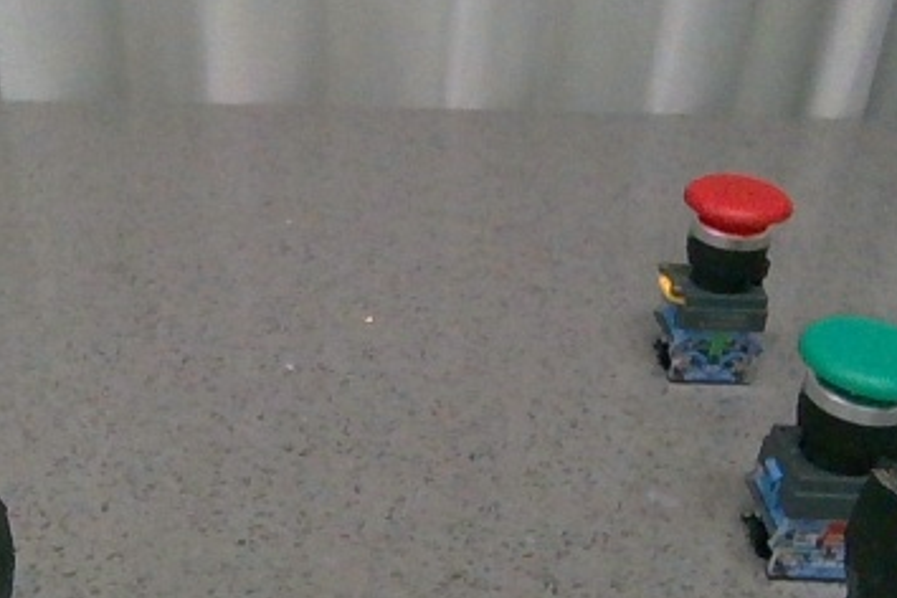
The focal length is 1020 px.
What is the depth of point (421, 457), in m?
0.35
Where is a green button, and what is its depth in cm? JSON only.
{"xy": [880, 363], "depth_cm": 26.8}
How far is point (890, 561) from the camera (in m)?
0.09
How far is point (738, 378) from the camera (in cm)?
39.5
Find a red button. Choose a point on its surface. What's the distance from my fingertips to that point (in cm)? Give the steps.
Where the fingertips would meet: at (406, 522), depth ≈ 10.2 cm
Red button: at (733, 203), depth ≈ 36.4 cm
Ahead = object depth − fingertip depth = 36.4 − 10.2 = 26.2 cm
Right of the fingertips ≈ 14.1 cm
Down from the fingertips ≈ -5.9 cm
Distance = √(ahead² + right² + down²) = √(26.2² + 14.1² + (-5.9)²) = 30.3 cm
